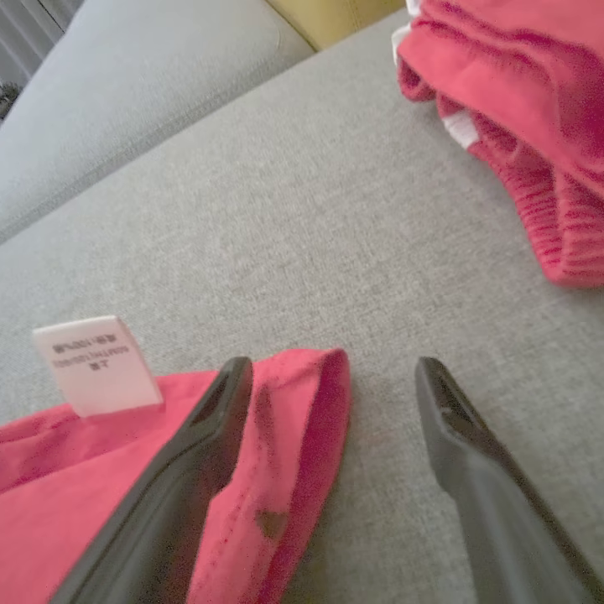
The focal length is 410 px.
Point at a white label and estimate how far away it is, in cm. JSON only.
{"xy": [90, 351], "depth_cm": 11.7}
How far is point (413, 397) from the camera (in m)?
0.110
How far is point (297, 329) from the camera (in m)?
0.134
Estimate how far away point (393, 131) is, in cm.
17.5
